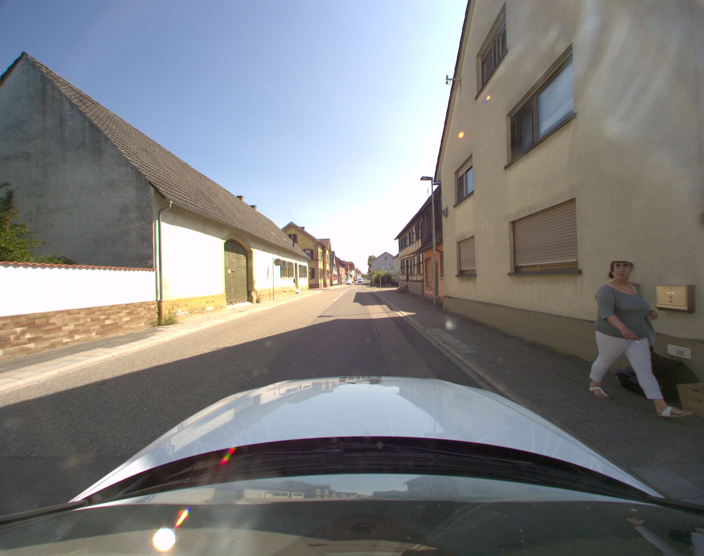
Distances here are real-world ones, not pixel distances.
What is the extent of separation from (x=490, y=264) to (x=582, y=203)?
10.6ft

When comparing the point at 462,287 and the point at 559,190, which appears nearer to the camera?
the point at 559,190

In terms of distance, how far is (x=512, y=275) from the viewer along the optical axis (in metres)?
6.35

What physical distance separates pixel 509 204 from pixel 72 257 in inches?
552

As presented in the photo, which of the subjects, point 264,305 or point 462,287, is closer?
point 462,287

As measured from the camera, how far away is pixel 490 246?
7.53 metres

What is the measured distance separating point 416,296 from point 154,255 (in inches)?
619

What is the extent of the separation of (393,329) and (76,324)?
8.00 meters

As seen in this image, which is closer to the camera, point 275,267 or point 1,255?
point 1,255

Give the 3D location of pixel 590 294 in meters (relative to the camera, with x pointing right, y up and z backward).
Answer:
(2.71, -0.21, -3.06)

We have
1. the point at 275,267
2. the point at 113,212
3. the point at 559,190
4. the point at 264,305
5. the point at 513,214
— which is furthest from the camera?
the point at 275,267

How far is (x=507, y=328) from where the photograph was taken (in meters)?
6.61

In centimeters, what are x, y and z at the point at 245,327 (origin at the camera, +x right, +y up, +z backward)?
(-373, -167, -880)

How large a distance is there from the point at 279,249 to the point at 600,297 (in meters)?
22.6

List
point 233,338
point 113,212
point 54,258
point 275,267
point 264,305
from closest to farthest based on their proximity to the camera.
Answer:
point 233,338 → point 54,258 → point 113,212 → point 264,305 → point 275,267

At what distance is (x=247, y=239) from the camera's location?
16504mm

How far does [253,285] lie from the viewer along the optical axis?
17.4 metres

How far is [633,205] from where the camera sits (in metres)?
3.60

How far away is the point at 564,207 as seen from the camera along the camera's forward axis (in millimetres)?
4916

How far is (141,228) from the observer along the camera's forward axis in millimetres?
9010

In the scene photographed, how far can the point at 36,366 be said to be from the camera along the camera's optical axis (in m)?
4.95

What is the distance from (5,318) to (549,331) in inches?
419

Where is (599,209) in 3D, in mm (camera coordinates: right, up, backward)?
(3771, 1034, -4103)
